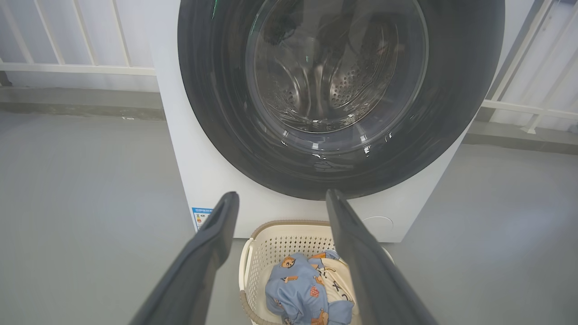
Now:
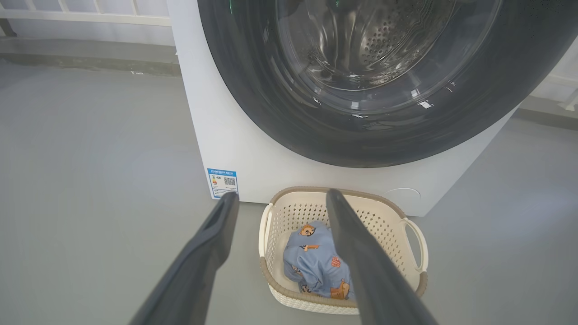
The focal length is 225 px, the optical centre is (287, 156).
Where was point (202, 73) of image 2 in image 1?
[186, 123]
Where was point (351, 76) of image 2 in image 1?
[316, 120]
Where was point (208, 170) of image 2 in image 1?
[193, 209]
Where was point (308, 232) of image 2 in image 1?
[288, 264]
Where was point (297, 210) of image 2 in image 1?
[278, 243]
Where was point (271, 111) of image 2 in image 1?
[247, 153]
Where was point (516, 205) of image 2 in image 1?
[489, 226]
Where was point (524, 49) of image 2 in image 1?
[450, 95]
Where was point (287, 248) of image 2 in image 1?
[269, 281]
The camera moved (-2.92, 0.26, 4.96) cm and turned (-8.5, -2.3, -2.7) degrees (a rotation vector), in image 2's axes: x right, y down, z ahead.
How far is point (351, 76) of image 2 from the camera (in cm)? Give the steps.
Match in image 1: (316, 120)
Lens distortion: small
Corrected for the turn = (316, 120) rotated by (8.5, 2.3, 2.7) degrees = (329, 86)
Shift in x = 329 - 351 = -22 px
Pixels from centre = 329 - 287 = 42 px
Depth = (focal length * move right - pixels from centre * move ahead) / shift = (225 * (-2.92) - 42 * 4.96) / (-22) = (-657 - 208.32) / (-22) = -865.32 / (-22) = 39.3 cm
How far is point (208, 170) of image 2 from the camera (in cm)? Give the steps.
Match in image 1: (193, 209)
Lens distortion: small
Corrected for the turn = (193, 209) rotated by (8.5, 2.3, 2.7) degrees = (204, 170)
Shift in x = 204 - 208 = -4 px, too small to triangulate
Estimated depth ~ 49.8 cm
